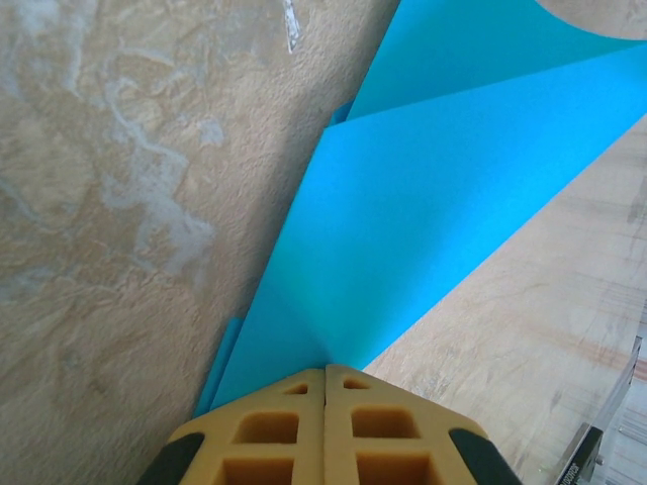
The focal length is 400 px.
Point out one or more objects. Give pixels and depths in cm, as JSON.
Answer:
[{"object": "paper plane", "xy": [425, 202], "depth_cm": 8.4}]

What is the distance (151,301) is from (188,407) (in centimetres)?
2.3

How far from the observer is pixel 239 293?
0.244 ft

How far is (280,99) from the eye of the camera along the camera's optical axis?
7.1 cm

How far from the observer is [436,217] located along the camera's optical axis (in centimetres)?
8.7

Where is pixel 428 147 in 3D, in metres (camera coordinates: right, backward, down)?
(0.023, -0.082, -0.019)

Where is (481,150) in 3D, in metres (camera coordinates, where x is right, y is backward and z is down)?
(0.035, -0.085, -0.020)

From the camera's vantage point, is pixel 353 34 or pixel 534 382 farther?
pixel 534 382

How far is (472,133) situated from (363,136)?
2.5 cm

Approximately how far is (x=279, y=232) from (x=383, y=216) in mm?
22

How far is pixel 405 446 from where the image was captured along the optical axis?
5.9cm

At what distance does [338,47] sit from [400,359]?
88 mm

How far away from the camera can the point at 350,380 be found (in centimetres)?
8.3

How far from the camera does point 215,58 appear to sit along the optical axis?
61 mm

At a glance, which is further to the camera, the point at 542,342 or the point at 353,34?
the point at 542,342

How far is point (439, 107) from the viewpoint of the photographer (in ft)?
0.27

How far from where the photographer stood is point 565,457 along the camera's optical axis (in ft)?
1.18
